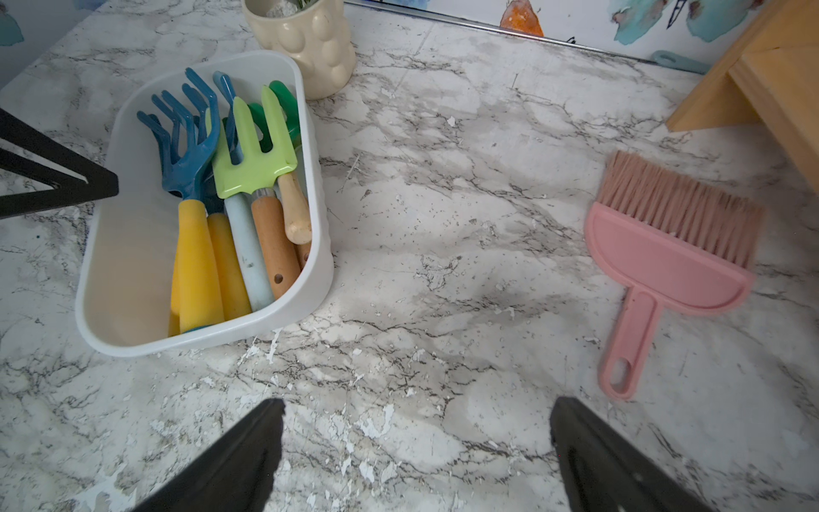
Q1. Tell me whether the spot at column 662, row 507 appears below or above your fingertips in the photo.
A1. below

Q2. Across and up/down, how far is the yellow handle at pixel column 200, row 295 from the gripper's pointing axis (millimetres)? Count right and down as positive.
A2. (-145, 23)

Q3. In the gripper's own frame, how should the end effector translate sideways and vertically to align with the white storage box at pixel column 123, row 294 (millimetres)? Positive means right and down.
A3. (-197, 22)

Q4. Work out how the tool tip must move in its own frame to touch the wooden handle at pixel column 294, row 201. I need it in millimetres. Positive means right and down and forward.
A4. (-89, -25, 144)

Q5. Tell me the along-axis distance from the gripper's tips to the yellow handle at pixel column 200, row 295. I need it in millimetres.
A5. 99

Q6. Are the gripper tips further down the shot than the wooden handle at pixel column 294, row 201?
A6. yes

